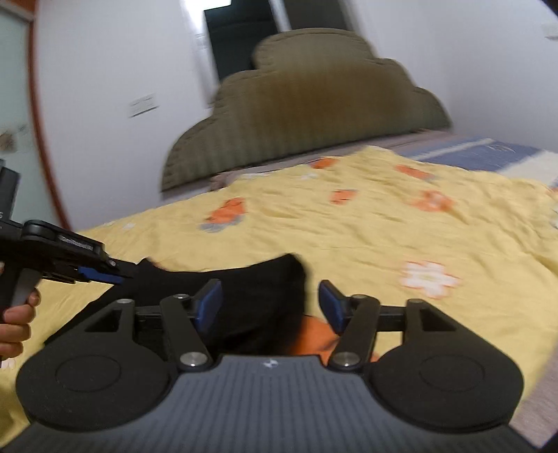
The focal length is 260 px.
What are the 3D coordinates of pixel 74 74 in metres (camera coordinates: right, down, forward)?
(-1.266, -0.958, 1.080)

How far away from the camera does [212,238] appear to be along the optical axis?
19.20 inches

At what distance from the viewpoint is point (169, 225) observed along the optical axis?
0.62 m

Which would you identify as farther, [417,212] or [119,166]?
[119,166]

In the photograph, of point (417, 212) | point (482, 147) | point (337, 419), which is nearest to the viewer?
point (337, 419)

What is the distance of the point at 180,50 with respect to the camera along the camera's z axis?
1.22 metres

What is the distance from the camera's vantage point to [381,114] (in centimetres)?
154.0

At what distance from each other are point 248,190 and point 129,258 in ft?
1.30

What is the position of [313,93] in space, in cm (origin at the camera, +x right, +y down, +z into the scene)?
(24.9, -78.6, 140.7)

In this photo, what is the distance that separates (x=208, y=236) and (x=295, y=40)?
1411 millimetres

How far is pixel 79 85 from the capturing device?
1116mm

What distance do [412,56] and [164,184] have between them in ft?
6.60

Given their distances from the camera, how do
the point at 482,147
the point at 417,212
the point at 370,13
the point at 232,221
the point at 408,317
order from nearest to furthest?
the point at 408,317 → the point at 417,212 → the point at 232,221 → the point at 482,147 → the point at 370,13

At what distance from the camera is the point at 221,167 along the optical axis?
4.733 ft

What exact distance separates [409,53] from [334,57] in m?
0.71

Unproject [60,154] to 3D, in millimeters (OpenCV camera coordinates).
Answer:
(-1380, -451, 1221)

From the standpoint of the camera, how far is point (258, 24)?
4.251ft

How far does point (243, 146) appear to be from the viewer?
4.696 ft

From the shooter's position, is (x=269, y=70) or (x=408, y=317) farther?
(x=269, y=70)

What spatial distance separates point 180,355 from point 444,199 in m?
0.53

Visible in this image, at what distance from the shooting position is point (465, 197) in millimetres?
419

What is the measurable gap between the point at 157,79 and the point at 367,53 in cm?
136.2

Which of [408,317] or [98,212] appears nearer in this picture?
[408,317]
